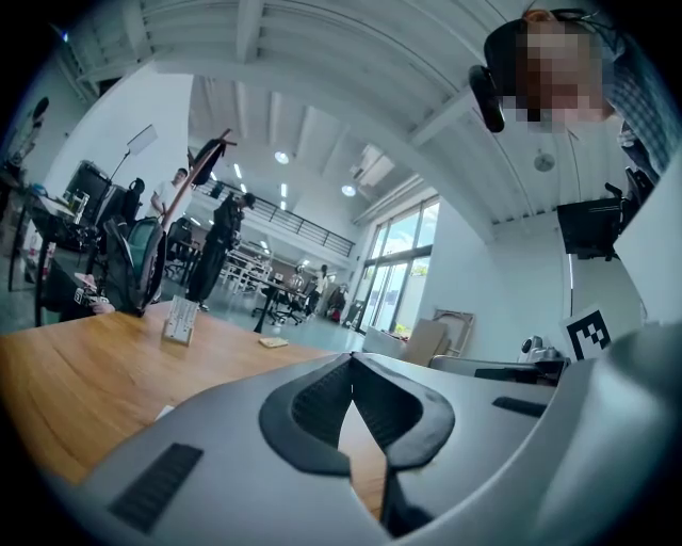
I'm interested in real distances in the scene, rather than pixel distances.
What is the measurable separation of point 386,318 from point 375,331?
1.032 metres

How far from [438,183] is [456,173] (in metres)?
0.316

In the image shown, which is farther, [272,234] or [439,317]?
[272,234]

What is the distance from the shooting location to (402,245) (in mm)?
4531

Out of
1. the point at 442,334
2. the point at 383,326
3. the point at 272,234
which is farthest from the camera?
the point at 272,234

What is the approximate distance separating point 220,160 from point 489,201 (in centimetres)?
734.2

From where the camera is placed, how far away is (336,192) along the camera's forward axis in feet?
19.139

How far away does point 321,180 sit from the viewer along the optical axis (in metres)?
5.540

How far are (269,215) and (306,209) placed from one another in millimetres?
1386

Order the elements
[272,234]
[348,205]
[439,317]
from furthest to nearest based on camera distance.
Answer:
[348,205]
[272,234]
[439,317]

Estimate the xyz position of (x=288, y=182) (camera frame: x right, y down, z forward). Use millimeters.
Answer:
(-2130, -3246, 5173)

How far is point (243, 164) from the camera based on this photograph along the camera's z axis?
14.362 feet

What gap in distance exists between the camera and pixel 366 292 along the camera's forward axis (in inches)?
200.20

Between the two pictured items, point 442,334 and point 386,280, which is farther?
point 386,280

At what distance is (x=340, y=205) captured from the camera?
19.709ft

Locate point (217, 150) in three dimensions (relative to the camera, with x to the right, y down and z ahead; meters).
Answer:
(-0.717, -0.677, 0.619)

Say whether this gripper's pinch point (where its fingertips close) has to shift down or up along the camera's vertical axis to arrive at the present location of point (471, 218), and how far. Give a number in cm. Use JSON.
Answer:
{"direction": "up", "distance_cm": 81.7}

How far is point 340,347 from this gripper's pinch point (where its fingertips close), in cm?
291.8

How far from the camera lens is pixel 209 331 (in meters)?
0.546

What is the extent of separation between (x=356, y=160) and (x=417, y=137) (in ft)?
12.592

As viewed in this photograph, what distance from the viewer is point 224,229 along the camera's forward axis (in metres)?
1.672

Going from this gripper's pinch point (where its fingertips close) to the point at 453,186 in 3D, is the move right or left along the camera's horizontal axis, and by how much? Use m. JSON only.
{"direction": "right", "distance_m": 1.225}

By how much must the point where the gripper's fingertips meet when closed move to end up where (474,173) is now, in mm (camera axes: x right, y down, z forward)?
(1516, -1251, 1341)

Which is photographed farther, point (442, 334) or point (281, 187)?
point (281, 187)

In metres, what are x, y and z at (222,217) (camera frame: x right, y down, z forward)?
(-1.552, -0.695, 1.647)

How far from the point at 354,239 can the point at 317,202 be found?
2032 millimetres

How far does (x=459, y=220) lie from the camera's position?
2.791 metres
